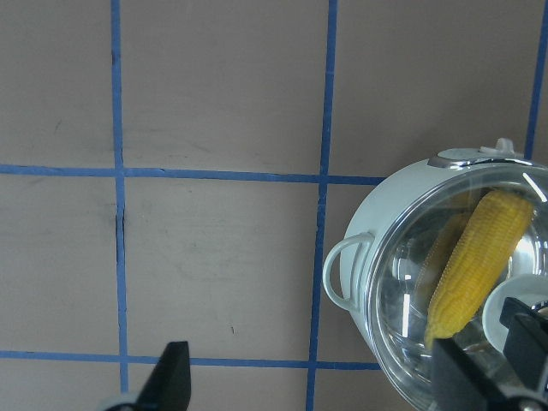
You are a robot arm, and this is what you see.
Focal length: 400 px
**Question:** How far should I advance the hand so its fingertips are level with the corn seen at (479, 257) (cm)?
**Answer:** 23.0 cm

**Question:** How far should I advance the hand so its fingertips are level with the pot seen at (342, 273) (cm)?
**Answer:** 25.1 cm

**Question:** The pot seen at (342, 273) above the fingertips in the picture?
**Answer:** Yes

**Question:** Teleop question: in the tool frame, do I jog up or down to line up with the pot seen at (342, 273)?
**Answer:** Down

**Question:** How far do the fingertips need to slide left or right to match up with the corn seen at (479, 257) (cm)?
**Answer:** Right 18.9 cm

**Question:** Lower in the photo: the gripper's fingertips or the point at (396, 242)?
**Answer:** The gripper's fingertips

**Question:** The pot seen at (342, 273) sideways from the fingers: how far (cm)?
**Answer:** Right 5.7 cm

